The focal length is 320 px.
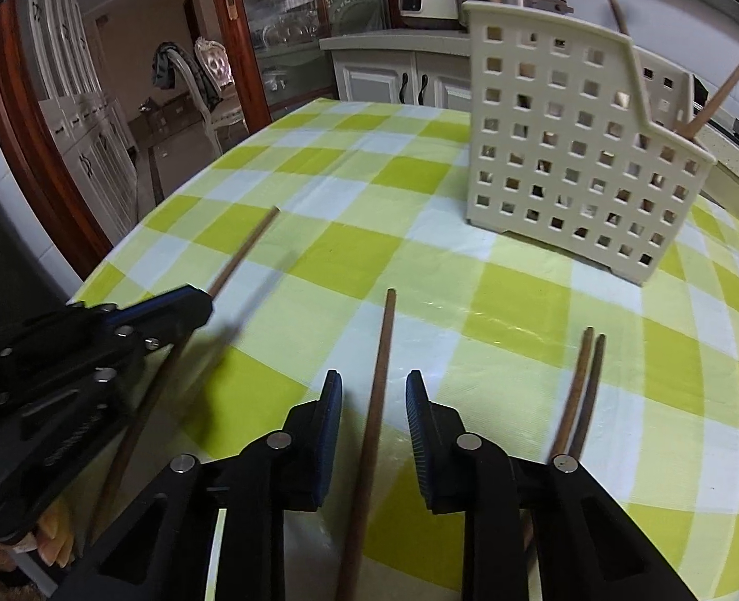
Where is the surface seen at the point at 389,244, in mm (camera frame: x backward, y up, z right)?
(-207, 37, 13)

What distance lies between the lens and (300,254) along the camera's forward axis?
212mm

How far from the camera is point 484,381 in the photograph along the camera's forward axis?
5.54 inches

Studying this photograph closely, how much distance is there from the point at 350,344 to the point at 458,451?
0.316 ft

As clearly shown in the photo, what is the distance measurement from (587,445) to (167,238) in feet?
1.148

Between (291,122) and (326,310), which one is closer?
(326,310)

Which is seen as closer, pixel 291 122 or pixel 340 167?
pixel 340 167

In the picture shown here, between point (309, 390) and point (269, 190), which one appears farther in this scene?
point (269, 190)

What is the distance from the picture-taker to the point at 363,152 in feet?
0.990

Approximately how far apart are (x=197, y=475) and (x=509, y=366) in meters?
0.139

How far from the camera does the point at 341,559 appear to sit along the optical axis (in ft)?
0.319

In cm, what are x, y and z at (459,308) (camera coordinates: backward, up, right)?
(-16.9, -0.4, 4.9)

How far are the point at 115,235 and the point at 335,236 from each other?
1677 millimetres

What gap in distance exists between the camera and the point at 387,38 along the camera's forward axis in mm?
586

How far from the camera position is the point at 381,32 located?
74.6 cm

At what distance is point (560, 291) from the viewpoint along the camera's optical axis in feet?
0.550

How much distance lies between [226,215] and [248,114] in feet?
2.996

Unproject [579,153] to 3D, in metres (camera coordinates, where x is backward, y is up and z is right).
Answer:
(-0.131, 0.080, 0.112)

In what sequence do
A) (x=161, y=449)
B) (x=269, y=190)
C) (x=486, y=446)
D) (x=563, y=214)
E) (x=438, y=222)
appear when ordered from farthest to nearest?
(x=269, y=190) > (x=438, y=222) > (x=563, y=214) > (x=161, y=449) > (x=486, y=446)

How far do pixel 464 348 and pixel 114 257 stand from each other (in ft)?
1.128

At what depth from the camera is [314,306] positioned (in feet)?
0.596

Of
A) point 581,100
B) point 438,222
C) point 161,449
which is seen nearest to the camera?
point 581,100

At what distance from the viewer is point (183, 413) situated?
0.478 ft
